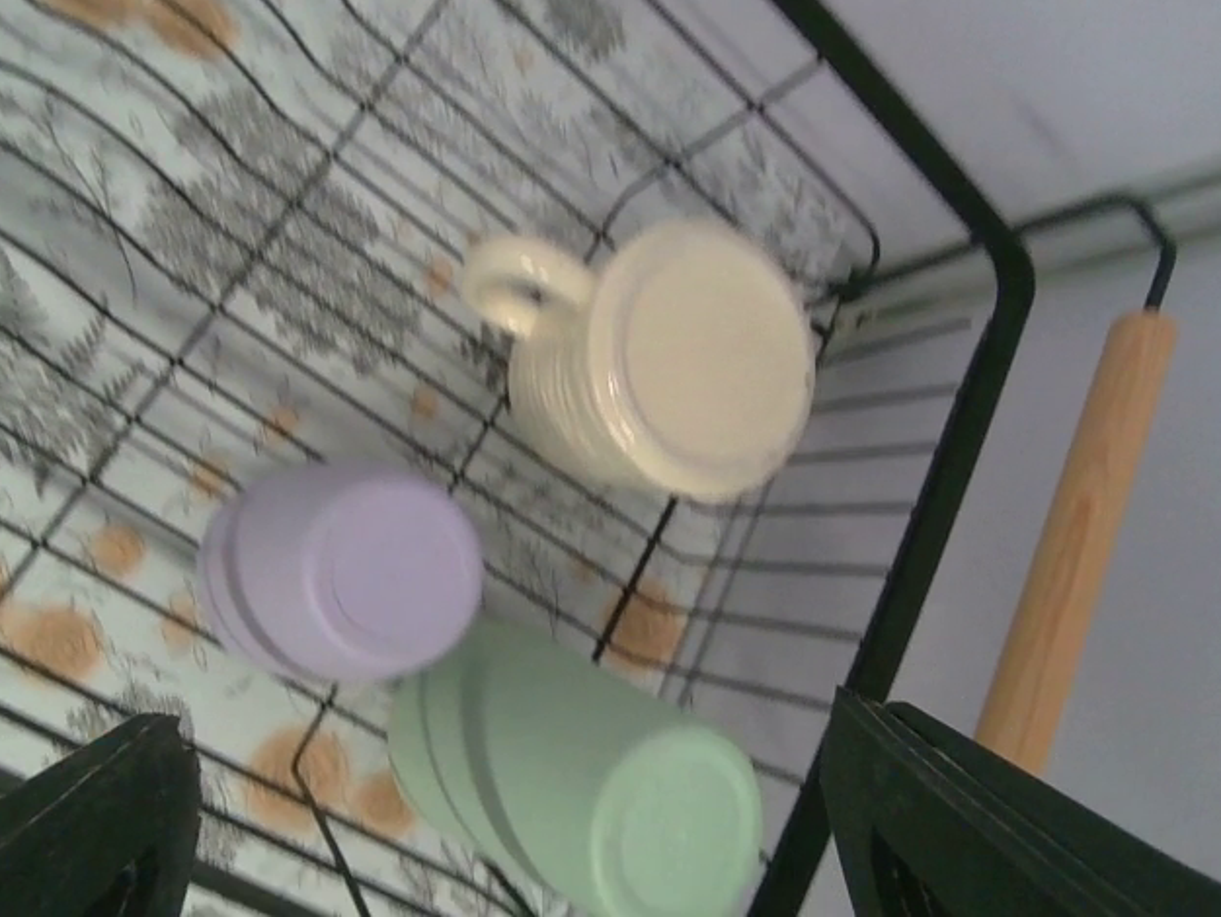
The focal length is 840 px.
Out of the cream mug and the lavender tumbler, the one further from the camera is the cream mug.
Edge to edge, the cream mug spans 0.122 m.
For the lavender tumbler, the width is 0.062 m.
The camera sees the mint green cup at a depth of 0.234 m.
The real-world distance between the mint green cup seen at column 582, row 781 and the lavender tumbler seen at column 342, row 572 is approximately 0.089 m.
